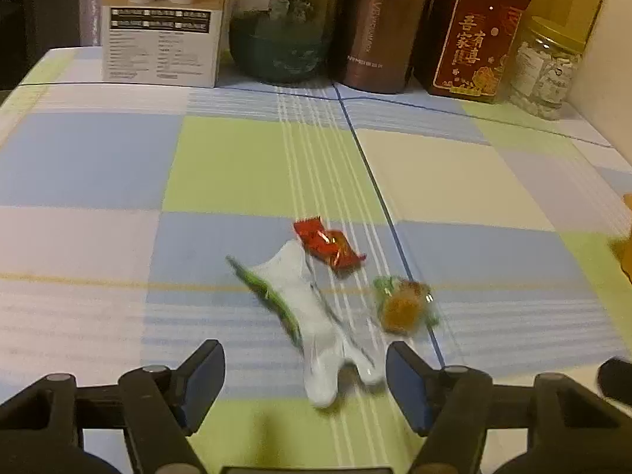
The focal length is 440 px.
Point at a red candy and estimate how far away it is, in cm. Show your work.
Position in the image: (330, 245)
Edges: (297, 221), (357, 264)
Span in pixels = sqrt((357 - 297)^2 + (264 - 221)^2) = 74 px
Actual span ≈ 5.1 cm
Distance from the camera = focal length * actual span / span in pixels = 440 * 5.1 / 74 = 30.3 cm
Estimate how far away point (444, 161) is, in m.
0.434
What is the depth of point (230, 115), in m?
0.430
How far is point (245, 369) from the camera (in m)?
0.233
